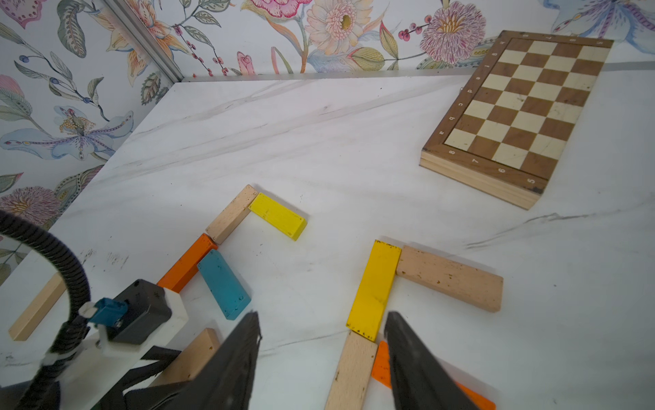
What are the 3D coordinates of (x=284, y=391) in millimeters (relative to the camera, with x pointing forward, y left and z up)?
(227, 35, -180)

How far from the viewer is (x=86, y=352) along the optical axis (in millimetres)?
163

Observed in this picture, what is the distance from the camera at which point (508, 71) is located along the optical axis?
30.4 centimetres

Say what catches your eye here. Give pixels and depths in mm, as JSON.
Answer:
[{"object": "yellow block", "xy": [374, 287], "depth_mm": 237}]

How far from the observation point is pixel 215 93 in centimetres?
55.2

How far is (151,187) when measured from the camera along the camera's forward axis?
17.49 inches

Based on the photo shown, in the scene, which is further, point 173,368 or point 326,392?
point 173,368

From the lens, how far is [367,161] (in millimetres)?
335

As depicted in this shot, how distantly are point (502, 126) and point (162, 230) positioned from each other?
0.506m

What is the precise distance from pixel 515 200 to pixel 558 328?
11.3 centimetres

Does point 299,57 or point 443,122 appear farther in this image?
point 299,57

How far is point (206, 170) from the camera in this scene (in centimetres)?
42.3

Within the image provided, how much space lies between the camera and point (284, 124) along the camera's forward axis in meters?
0.427

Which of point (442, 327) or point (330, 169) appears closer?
point (442, 327)

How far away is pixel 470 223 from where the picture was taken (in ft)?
0.837

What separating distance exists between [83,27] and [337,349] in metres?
0.778

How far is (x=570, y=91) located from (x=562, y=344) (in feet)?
0.844

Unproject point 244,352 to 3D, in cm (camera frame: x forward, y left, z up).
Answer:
(8.5, 2.8, -5.4)
